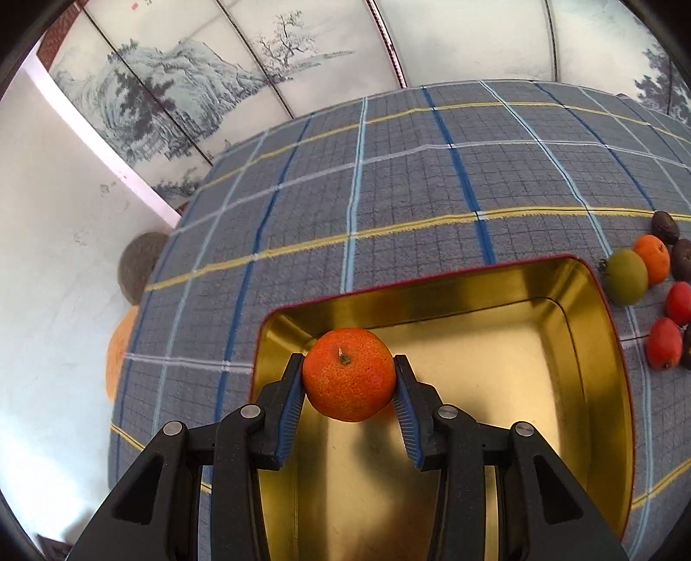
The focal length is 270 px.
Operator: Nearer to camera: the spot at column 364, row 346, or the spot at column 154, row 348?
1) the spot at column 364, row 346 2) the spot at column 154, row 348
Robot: 1)
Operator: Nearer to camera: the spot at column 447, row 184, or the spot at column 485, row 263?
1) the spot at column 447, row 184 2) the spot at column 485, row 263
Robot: 2)
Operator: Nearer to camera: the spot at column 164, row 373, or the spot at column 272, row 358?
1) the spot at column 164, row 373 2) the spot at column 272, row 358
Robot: 2)
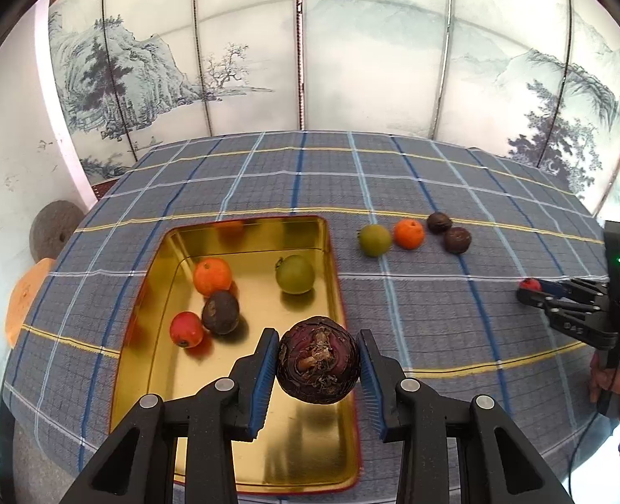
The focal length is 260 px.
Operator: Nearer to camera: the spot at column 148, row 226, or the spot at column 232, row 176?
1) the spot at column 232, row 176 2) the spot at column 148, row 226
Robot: 2)
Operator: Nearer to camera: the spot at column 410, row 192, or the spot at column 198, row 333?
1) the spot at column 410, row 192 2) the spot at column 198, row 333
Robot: 2)
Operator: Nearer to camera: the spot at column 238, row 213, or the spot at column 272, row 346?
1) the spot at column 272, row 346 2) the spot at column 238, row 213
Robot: 1)
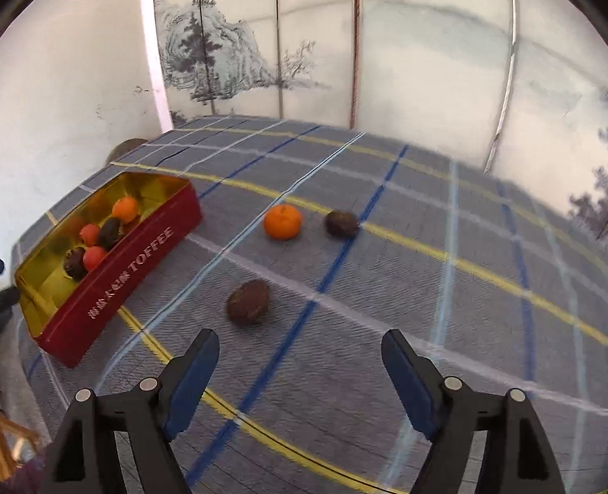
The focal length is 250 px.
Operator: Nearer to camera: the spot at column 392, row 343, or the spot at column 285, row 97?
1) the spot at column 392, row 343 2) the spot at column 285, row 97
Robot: 1)
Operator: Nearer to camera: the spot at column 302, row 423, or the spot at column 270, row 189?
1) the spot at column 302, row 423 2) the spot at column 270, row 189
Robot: 1)
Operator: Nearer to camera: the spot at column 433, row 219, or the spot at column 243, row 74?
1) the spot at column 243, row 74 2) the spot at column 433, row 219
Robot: 2)
